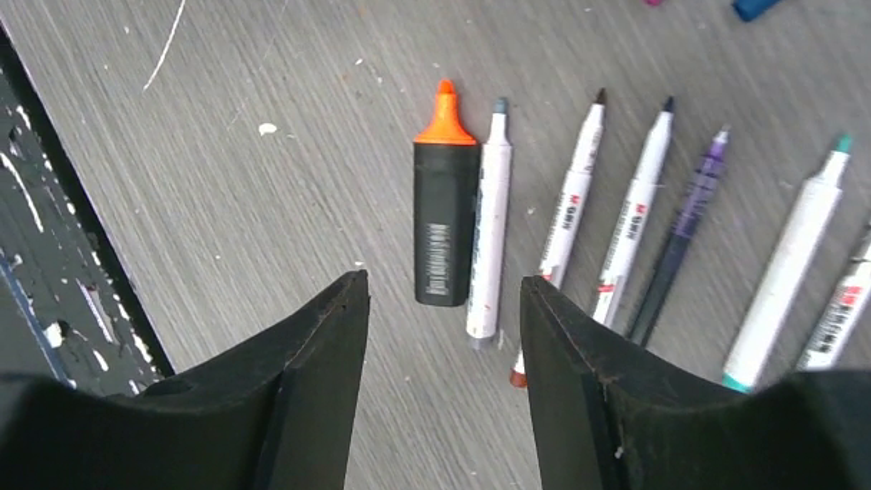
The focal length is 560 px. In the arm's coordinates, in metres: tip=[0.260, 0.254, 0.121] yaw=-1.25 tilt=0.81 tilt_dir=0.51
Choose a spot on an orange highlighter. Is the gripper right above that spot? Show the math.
Orange highlighter: at (447, 151)
Spot straight below the gripper: (490, 240)
Offset right in the picture ≈ -0.018 m
Offset up in the picture ≈ 0.039 m
Picture right, in the arm's axes = (cos(yaw), sin(yaw)) = (cos(-1.25), sin(-1.25)) = (0.315, -0.949)
Picture up, in the arm's axes = (-sin(yaw), cos(yaw)) = (0.949, 0.315)
Move = offset right × picture right + offset up × picture up = -0.018 × (0.315, -0.949) + 0.039 × (0.949, 0.315) = (0.031, 0.029) m
New position = tip + move = (0.260, 0.254) + (0.031, 0.029) = (0.291, 0.283) m
Distance to move = √(0.031² + 0.029²) = 0.042 m
Lined up (within 0.02 m)? 0.042 ≥ 0.02, so no
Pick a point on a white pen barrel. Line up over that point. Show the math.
White pen barrel: at (804, 232)
Spot straight below the gripper: (490, 240)
Offset right in the picture ≈ 0.125 m
Offset up in the picture ≈ 0.007 m
Picture right, in the arm's axes = (cos(yaw), sin(yaw)) = (cos(-1.25), sin(-1.25)) = (0.315, -0.949)
Picture up, in the arm's axes = (-sin(yaw), cos(yaw)) = (0.949, 0.315)
Move = offset right × picture right + offset up × picture up = 0.125 × (0.315, -0.949) + 0.007 × (0.949, 0.315) = (0.046, -0.116) m
New position = tip + move = (0.260, 0.254) + (0.046, -0.116) = (0.306, 0.138) m
Distance to move = √(0.046² + (-0.116)²) = 0.125 m
Lined up before moving (within 0.02 m)? 0.125 ≥ 0.02, so no
